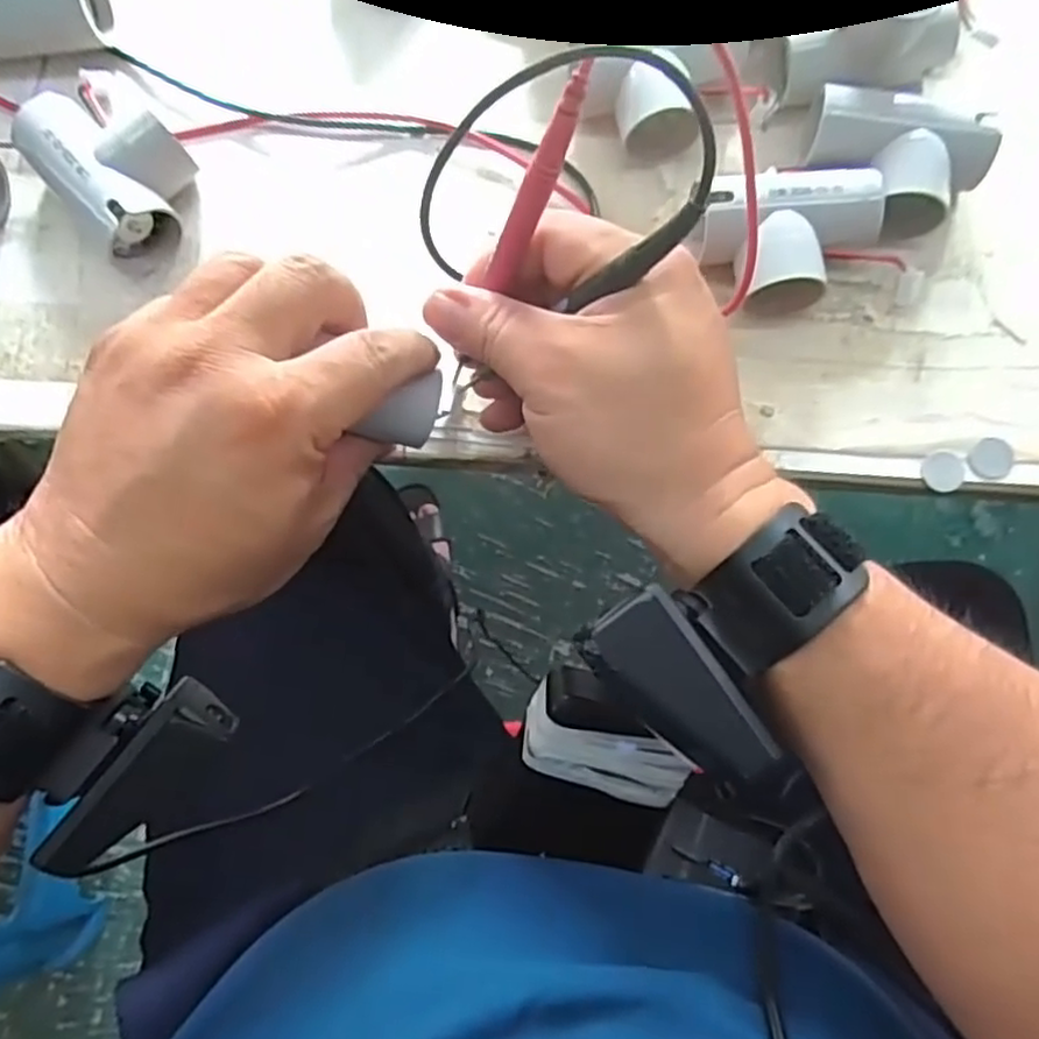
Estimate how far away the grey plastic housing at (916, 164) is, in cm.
33.9
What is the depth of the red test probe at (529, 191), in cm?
27.6
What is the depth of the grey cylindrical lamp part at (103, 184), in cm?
34.2
